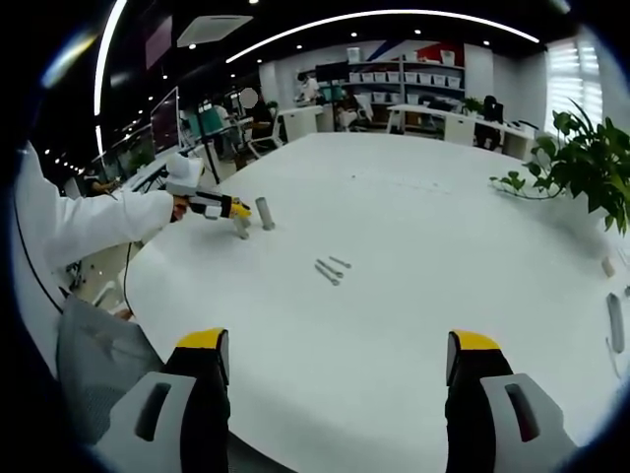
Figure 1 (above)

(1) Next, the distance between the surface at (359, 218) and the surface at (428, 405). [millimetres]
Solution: 329 mm
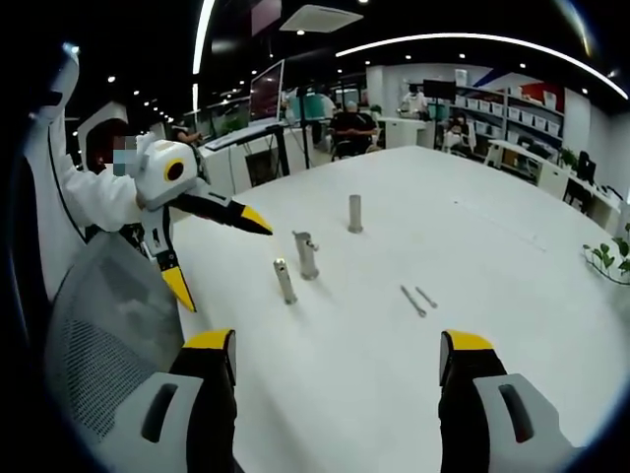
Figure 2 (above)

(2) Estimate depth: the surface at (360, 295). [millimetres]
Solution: 249 mm
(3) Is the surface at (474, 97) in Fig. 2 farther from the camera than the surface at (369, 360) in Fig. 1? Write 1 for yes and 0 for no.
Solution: 1
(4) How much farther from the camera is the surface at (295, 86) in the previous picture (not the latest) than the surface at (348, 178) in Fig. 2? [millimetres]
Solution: 3990 mm
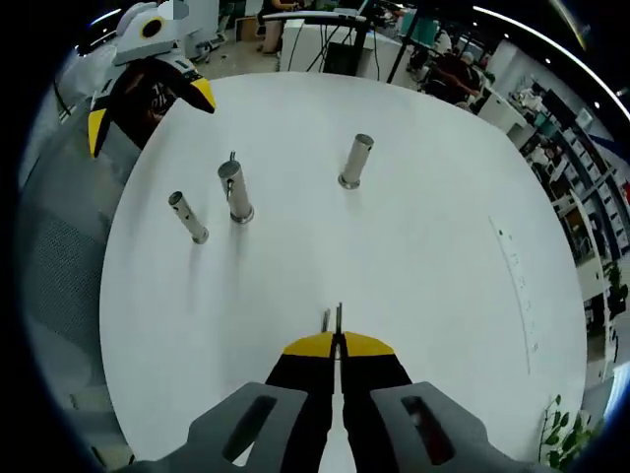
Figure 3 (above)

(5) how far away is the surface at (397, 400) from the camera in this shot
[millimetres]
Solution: 48 mm
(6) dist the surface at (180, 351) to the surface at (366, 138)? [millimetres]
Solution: 266 mm
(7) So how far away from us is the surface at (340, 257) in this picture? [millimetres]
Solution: 199 mm
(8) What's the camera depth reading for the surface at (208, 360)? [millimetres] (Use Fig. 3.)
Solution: 136 mm
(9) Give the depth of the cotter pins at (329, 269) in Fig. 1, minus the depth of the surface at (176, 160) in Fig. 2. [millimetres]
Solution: 146 mm
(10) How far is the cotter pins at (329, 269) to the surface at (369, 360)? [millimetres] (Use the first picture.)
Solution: 146 mm
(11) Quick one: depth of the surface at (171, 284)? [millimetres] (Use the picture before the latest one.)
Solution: 156 mm
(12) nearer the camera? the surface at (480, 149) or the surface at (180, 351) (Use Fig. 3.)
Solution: the surface at (180, 351)
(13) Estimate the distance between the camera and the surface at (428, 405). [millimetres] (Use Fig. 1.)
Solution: 144 mm
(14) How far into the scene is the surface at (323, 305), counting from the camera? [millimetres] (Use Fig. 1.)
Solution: 261 mm
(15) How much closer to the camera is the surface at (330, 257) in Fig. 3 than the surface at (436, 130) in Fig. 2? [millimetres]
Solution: 2782 mm
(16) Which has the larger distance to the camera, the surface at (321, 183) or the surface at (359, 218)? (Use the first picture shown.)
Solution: the surface at (321, 183)
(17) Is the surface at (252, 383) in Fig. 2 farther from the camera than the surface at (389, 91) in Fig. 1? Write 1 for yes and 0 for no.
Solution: 0
